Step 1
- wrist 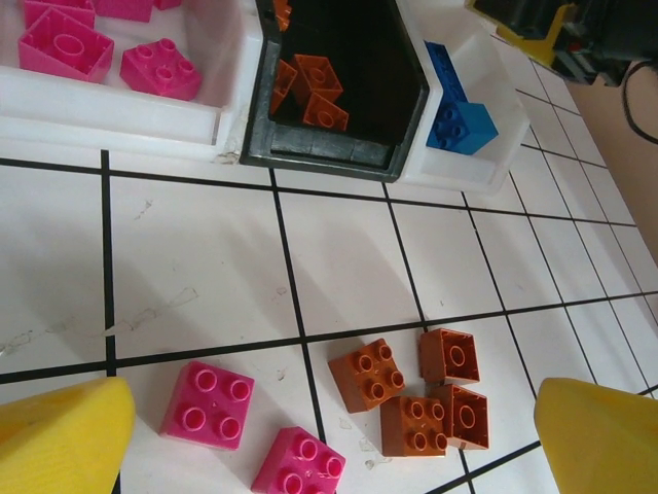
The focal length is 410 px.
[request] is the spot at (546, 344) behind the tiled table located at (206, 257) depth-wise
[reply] yes
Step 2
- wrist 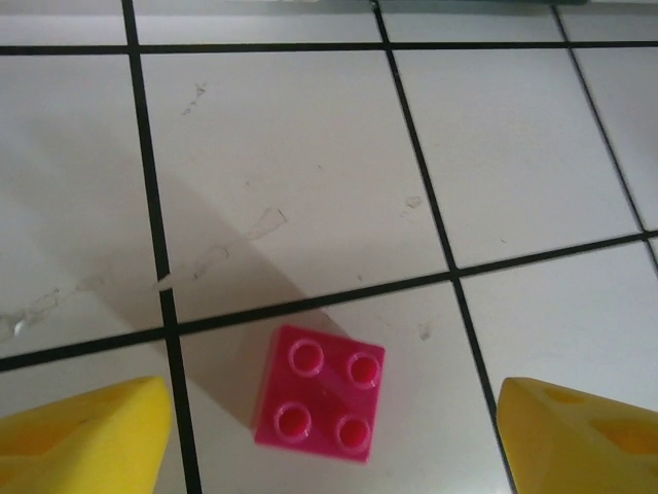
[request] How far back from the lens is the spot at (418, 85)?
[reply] 17 cm
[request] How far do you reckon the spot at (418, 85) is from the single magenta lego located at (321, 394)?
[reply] 13 cm
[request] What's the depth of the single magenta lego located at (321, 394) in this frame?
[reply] 11 cm
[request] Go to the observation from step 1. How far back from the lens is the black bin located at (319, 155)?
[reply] 25 cm
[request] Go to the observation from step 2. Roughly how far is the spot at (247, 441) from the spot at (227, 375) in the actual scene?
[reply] 2 cm
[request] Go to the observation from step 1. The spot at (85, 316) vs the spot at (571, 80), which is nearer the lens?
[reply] the spot at (85, 316)
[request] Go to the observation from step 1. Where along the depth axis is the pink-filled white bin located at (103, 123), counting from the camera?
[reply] 19 cm
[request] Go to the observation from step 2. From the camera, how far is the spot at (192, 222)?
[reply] 13 cm
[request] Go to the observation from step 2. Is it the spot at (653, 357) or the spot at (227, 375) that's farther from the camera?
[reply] the spot at (653, 357)
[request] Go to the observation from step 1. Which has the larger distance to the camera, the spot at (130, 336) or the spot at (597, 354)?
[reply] the spot at (597, 354)
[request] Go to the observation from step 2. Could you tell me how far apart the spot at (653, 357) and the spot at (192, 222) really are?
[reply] 19 cm
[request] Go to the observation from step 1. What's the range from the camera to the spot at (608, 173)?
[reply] 62 cm
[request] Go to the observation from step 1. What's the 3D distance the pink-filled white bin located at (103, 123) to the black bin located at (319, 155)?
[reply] 12 cm
